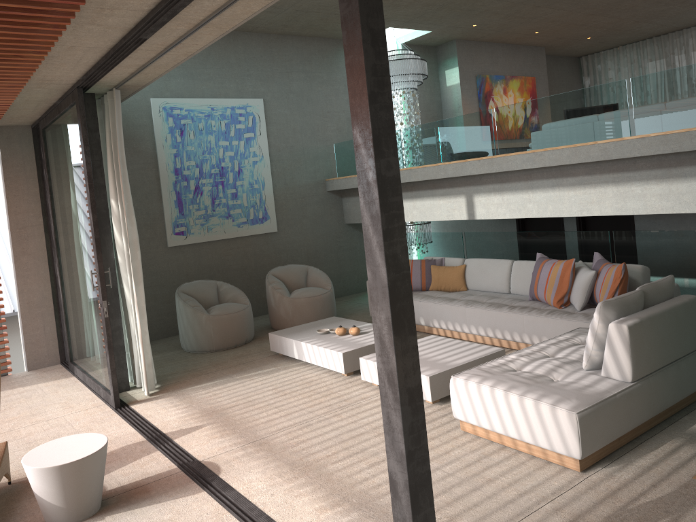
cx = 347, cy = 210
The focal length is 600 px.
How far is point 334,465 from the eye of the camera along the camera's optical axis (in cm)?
385

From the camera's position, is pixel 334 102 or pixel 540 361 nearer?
pixel 540 361

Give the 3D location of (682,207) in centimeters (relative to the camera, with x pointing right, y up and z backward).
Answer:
(313, 3, -563)

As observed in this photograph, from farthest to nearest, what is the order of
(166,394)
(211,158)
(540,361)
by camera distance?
(211,158) → (166,394) → (540,361)

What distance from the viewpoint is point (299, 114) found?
31.5ft

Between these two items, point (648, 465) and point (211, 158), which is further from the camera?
point (211, 158)

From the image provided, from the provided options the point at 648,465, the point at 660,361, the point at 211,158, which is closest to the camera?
the point at 648,465

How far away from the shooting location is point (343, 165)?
32.1ft

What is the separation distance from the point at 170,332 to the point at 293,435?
4.37 meters

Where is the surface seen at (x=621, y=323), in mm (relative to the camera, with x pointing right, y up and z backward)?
(1696, -702, -3724)

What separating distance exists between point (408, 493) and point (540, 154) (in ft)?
15.9

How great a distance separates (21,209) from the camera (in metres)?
7.26

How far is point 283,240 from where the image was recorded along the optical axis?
9.36 m

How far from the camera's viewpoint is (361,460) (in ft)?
12.7

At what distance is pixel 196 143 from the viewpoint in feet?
28.1

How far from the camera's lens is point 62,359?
294 inches

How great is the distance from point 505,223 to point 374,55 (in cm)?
756

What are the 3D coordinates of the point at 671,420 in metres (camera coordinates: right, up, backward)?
(2.15, -1.39, -3.99)

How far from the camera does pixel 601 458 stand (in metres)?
3.53

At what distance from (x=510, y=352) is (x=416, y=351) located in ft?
12.6

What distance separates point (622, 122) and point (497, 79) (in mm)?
5956

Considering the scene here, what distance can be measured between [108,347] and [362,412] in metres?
2.40
